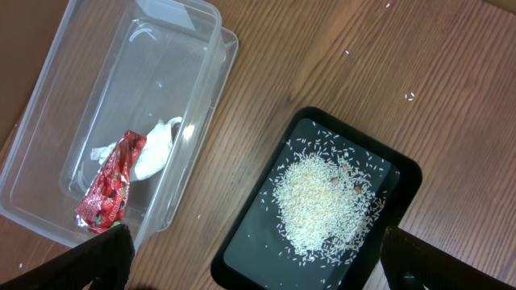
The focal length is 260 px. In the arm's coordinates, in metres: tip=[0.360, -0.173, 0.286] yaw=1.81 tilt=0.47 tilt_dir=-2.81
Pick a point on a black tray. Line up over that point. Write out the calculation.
Black tray: at (250, 267)
Spot straight below the gripper: (266, 175)
Gap right in the image ≈ -0.023 m
Gap up in the image ≈ -0.134 m
Image right, in the arm's axes = (cos(yaw), sin(yaw)) = (cos(1.81), sin(1.81)) = (-0.237, 0.972)
Image up, in the arm's axes = (-sin(yaw), cos(yaw)) = (-0.972, -0.237)
Move = gap right · image right + gap up · image up = -0.023 · (-0.237, 0.972) + (-0.134) · (-0.972, -0.237) = (0.136, 0.009) m
New position = tip + move = (0.360, -0.173) + (0.136, 0.009) = (0.496, -0.164) m
Distance to move = √(0.136² + 0.009²) = 0.136 m
Lined up to begin with (within 0.02 m)? 0.136 ≥ 0.02, so no
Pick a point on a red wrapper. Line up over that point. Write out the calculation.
Red wrapper: at (101, 208)
Spot straight below the gripper: (266, 175)
Gap right in the image ≈ -0.206 m
Gap up in the image ≈ -0.038 m
Image right, in the arm's axes = (cos(yaw), sin(yaw)) = (cos(1.81), sin(1.81)) = (-0.237, 0.972)
Image up, in the arm's axes = (-sin(yaw), cos(yaw)) = (-0.972, -0.237)
Move = gap right · image right + gap up · image up = -0.206 · (-0.237, 0.972) + (-0.038) · (-0.972, -0.237) = (0.086, -0.191) m
New position = tip + move = (0.360, -0.173) + (0.086, -0.191) = (0.446, -0.364) m
Distance to move = √(0.086² + (-0.191)²) = 0.209 m
Lined up to begin with (within 0.02 m)? 0.209 ≥ 0.02, so no
